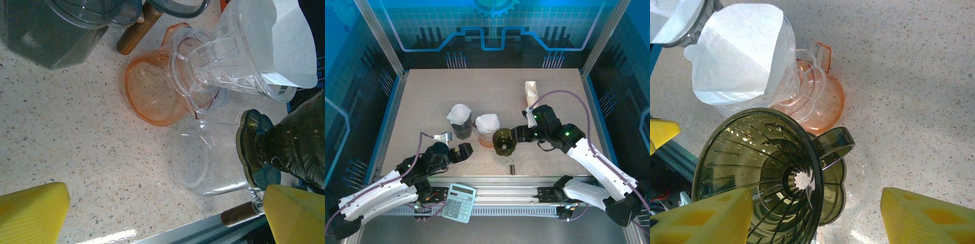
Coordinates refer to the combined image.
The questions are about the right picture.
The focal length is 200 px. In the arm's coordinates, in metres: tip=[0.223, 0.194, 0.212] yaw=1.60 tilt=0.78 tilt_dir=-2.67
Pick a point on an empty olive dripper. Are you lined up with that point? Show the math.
Empty olive dripper: pixel (766, 173)
Spot straight below the gripper: (823, 195)
Error right in the image: about -0.073 m
Error up in the image: about 0.010 m
Image right, in the arm's axes = (cos(yaw), sin(yaw)) = (cos(1.60), sin(1.60)) = (-0.029, 1.000)
Image up, in the arm's axes = (-sin(yaw), cos(yaw)) = (-1.000, -0.029)
Move = error right * image right + error up * image up = -0.073 * (-0.029, 1.000) + 0.010 * (-1.000, -0.029) = (-0.008, -0.073) m
New position = tip + move = (0.223, 0.194) + (-0.008, -0.073) = (0.215, 0.121) m
Distance to move = sqrt((-0.008)^2 + (-0.073)^2) = 0.073 m
Lined up (within 0.02 m)? 0.073 >= 0.02, so no
